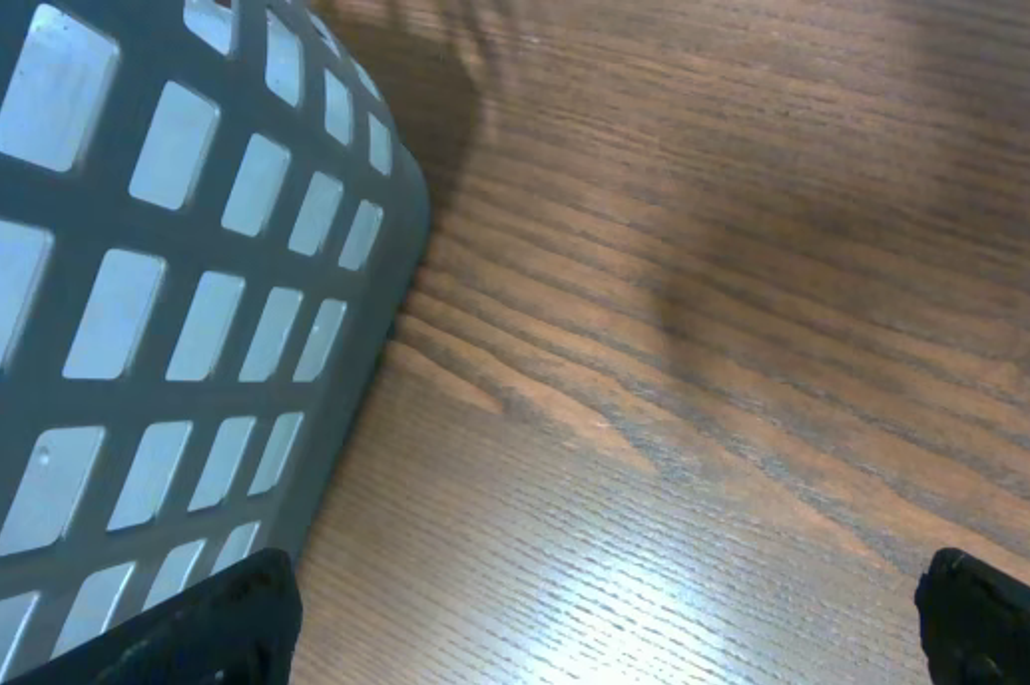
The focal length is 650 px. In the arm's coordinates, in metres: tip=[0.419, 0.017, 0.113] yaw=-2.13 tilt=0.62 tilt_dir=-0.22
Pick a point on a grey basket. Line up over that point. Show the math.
Grey basket: pixel (196, 206)
Going straight down, the gripper lands at: (680, 508)
Offset right in the picture ≈ -0.080 m
Offset up in the picture ≈ 0.066 m
Picture right, in the arm's axes = (cos(yaw), sin(yaw)) = (cos(-2.13), sin(-2.13)) = (-0.531, -0.848)
Picture up, in the arm's axes = (-sin(yaw), cos(yaw)) = (0.848, -0.531)
Move = offset right × picture right + offset up × picture up = -0.080 × (-0.531, -0.848) + 0.066 × (0.848, -0.531) = (0.098, 0.033) m
Goal = tip + move = (0.419, 0.017) + (0.098, 0.033) = (0.517, 0.050) m
Length of the move = √(0.098² + 0.033²) = 0.103 m
Lined up before the move (within 0.02 m)? 0.103 ≥ 0.02, so no
